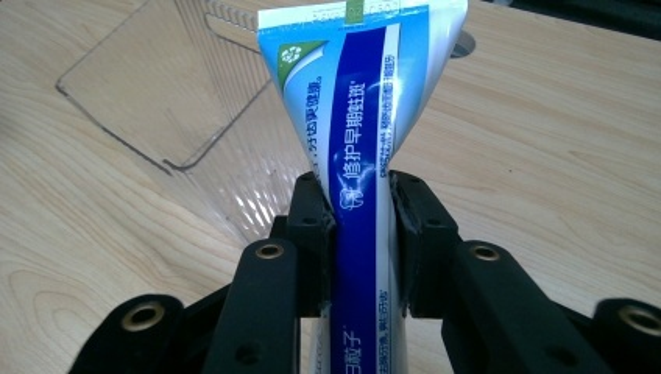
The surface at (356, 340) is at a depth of 0.082 metres.
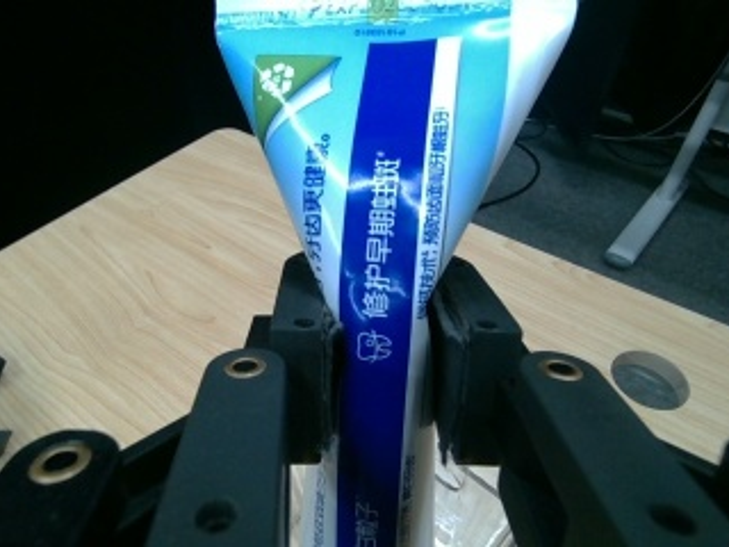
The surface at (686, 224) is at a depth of 1.460 metres.
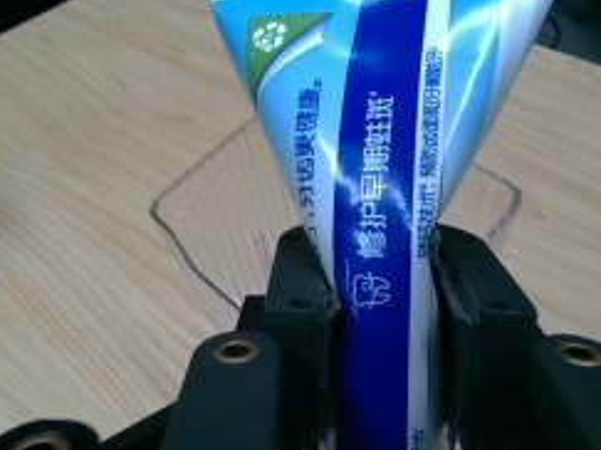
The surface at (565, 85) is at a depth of 0.400 metres.
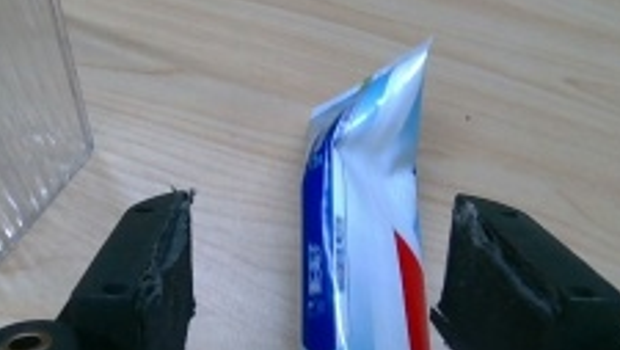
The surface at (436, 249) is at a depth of 0.213 metres.
